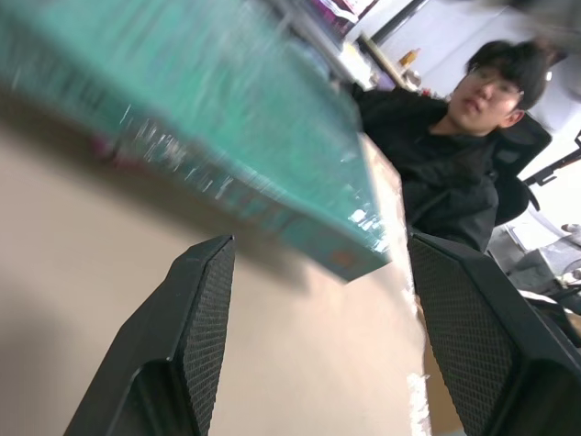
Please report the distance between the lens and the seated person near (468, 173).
Somewhere near 88.9 centimetres.
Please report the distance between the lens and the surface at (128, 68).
Somewhere near 13.0 centimetres.
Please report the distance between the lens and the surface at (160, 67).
Somewhere near 14.5 centimetres.
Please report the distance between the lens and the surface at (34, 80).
Somewhere near 11.6 centimetres.
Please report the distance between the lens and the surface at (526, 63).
Somewhere near 83.0 centimetres.
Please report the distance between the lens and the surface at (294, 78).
Somewhere near 24.9 centimetres.
